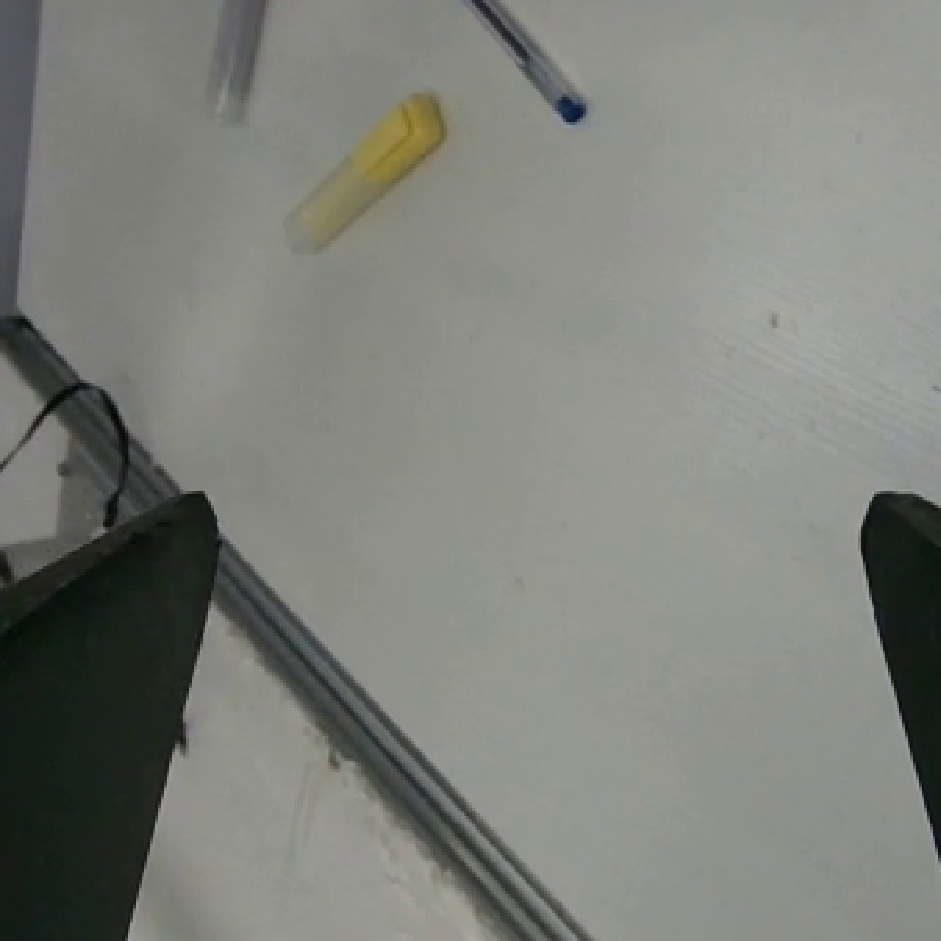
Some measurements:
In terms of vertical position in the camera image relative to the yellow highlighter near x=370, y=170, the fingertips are further down.
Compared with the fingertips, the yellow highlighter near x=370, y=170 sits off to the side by 7 cm to the left.
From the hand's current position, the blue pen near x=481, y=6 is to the left.
